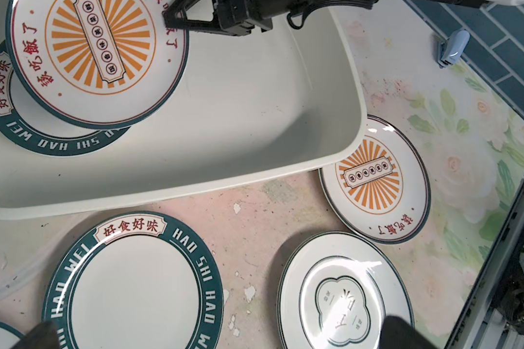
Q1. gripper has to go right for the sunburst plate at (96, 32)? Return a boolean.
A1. false

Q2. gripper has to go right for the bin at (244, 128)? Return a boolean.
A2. true

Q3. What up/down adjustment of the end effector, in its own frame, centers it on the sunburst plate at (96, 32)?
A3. 3.2 cm up in the wrist view.

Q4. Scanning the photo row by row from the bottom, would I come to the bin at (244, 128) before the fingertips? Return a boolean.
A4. False.

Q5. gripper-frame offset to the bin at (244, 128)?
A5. The gripper should go 4.2 cm right, 9.8 cm down and 35.1 cm forward.

